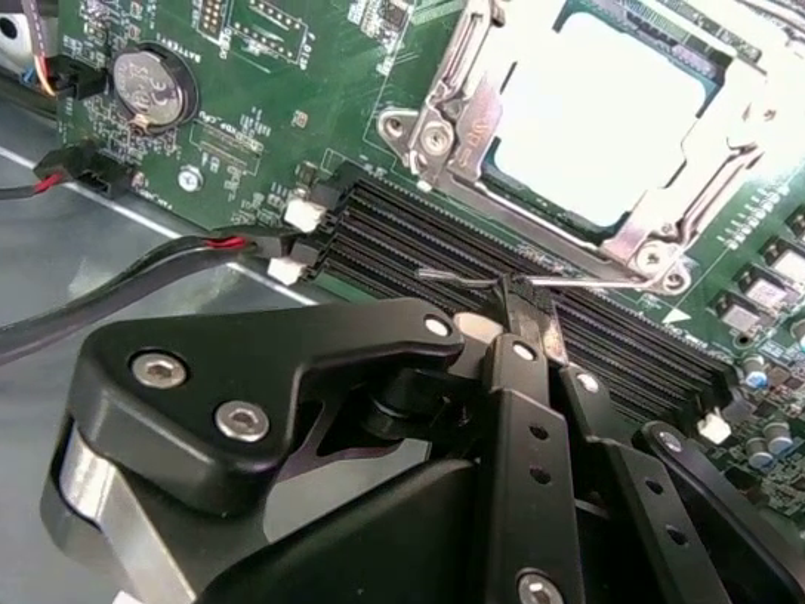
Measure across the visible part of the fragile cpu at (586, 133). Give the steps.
Real span ≈ 4.3 cm
Edges: (548, 198), (641, 43)
Apparent span = sqrt((641 - 548)^2 + (198 - 43)^2) = 181 px
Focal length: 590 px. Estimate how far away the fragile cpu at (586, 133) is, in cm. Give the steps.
Depth = focal length * real span / apparent span = 590 * 4.3 / 181 = 14.0 cm
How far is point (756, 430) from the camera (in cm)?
20.7
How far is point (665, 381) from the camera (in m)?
0.197
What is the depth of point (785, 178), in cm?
15.5
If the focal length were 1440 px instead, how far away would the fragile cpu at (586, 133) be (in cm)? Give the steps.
Depth = focal length * real span / apparent span = 1440 * 4.3 / 181 = 34.2 cm
